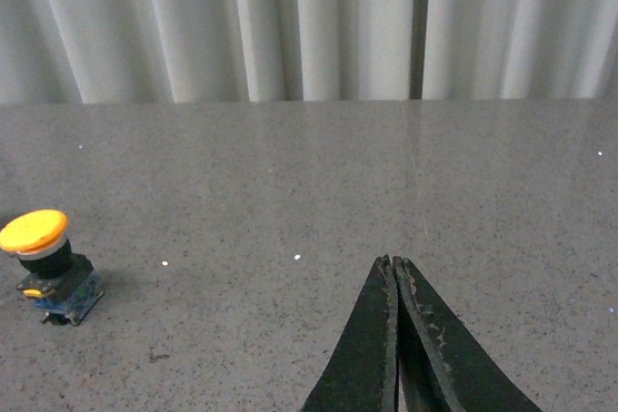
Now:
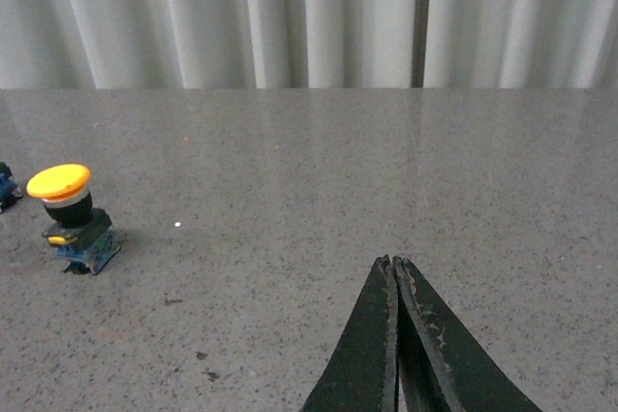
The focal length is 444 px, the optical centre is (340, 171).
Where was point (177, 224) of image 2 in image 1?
[164, 263]
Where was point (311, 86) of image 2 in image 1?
[306, 99]
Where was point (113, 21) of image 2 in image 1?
[99, 34]
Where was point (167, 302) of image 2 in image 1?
[152, 358]
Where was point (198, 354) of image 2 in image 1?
out of view
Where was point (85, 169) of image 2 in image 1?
[61, 216]
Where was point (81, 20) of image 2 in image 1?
[65, 33]
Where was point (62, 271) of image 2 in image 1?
[41, 321]
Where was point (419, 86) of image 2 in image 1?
[418, 98]
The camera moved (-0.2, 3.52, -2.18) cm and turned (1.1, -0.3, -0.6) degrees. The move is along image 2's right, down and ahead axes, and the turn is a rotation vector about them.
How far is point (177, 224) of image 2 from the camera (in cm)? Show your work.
Same point in image 1: (164, 263)
Lens distortion: small
With the camera's turn undone = (164, 263) rotated by (-1.1, 0.3, 0.6) degrees = (165, 270)
Shift in y = 270 − 224 = 46 px
Pixels from centre = 270 − 171 = 99 px
Depth = (focal length × move down − pixels from centre × move ahead) ÷ shift = (444 × 3.52 − 99 × (-2.18)) ÷ 46 = (1562.88 − (-215.82)) ÷ 46 = 1778.7 ÷ 46 = 38.7 cm
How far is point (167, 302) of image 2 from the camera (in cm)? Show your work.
Same point in image 1: (152, 358)
Lens distortion: small
With the camera's turn undone = (152, 358) rotated by (-1.1, 0.3, 0.6) degrees = (151, 366)
Shift in y = 366 − 302 = 64 px
Pixels from centre = 366 − 171 = 195 px
Depth = (focal length × move down − pixels from centre × move ahead) ÷ shift = (444 × 3.52 − 195 × (-2.18)) ÷ 64 = (1562.88 − (-425.1)) ÷ 64 = 1987.98 ÷ 64 = 31.1 cm
